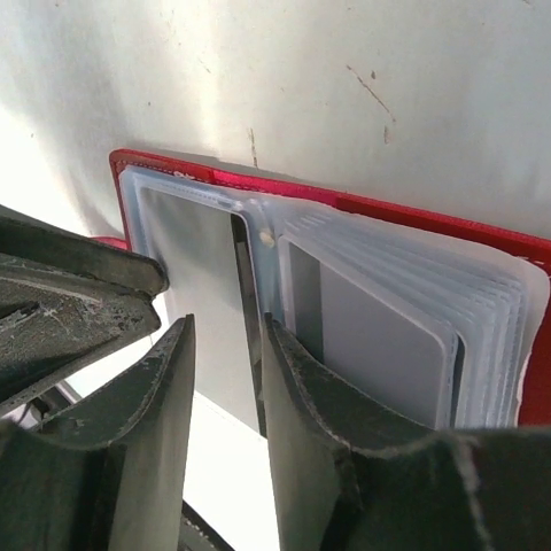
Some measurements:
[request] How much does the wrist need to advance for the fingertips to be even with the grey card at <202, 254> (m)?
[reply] Around 0.024 m
